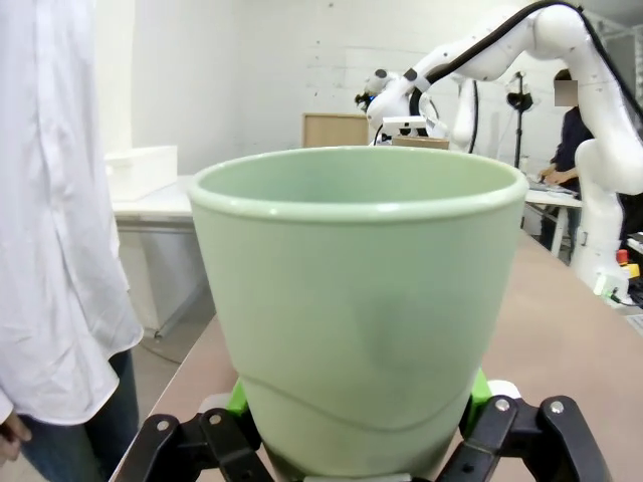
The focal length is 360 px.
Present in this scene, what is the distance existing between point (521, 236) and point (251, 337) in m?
0.841

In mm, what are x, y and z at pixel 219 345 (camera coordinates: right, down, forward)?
(-112, 107, 377)

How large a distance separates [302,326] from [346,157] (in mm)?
71

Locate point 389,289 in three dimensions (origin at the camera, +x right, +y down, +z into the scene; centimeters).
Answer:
(1.0, 0.7, 5.5)

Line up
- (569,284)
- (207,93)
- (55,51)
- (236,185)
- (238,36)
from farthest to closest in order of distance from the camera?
(238,36)
(207,93)
(569,284)
(55,51)
(236,185)

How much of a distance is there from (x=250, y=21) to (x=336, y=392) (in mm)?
3771

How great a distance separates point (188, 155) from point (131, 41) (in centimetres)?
94.3

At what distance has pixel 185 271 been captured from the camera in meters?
2.224

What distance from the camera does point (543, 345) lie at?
367 mm

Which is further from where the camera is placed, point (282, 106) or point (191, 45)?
point (282, 106)

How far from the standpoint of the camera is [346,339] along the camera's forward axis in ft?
0.199

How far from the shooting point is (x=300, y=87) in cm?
328.9

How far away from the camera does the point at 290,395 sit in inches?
2.85

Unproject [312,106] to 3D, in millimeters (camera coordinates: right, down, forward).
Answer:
(-93, -1360, 3352)

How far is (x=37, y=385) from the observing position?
31.9 cm

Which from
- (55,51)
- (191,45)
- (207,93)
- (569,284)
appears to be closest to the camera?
(55,51)

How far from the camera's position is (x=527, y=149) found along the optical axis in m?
3.035

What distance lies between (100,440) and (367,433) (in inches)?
29.31

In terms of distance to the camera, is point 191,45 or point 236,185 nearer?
point 236,185

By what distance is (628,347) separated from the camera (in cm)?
33.8

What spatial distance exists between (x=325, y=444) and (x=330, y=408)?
0.61 inches

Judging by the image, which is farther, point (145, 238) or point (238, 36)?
point (238, 36)

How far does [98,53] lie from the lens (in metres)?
1.477
